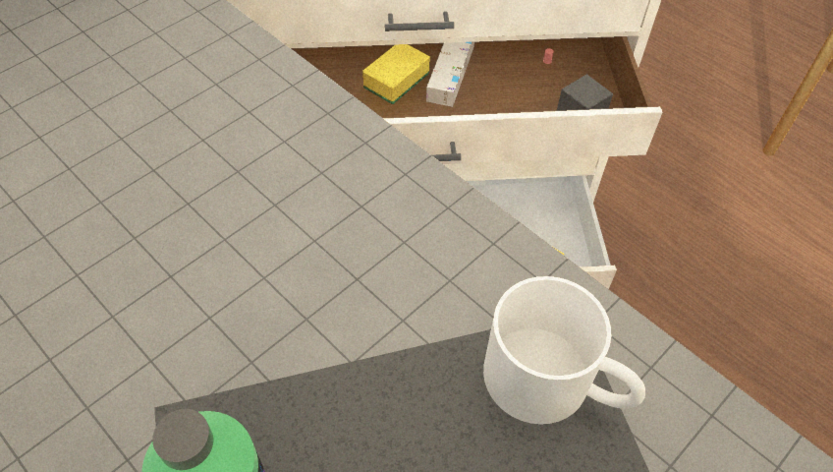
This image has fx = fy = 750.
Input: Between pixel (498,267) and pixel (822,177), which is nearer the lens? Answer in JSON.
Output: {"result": "pixel (498,267)"}
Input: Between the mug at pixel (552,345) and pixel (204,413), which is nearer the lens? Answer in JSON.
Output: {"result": "pixel (204,413)"}
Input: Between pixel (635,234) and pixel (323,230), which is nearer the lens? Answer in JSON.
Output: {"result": "pixel (323,230)"}
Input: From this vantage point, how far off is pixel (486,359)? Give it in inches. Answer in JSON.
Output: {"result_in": 22.5}
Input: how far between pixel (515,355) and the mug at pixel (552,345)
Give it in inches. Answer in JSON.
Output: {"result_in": 1.3}
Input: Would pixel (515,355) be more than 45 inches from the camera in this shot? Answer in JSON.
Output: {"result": false}
